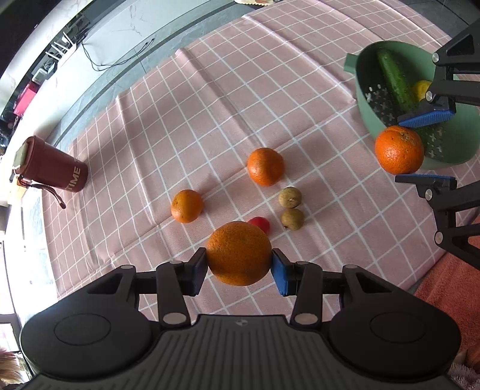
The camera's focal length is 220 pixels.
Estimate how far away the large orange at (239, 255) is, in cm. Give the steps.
Physical size: about 4.3 cm
Endpoints: (235, 221), (244, 286)
Size in the image = sqrt((244 - 235)^2 + (286 - 221)^2) = 66 px
Distance = focal length * physical size / size in the image = 220 * 4.3 / 66 = 14.3 cm
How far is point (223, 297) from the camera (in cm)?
27.2
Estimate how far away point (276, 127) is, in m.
0.300
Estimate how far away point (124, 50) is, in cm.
112.7
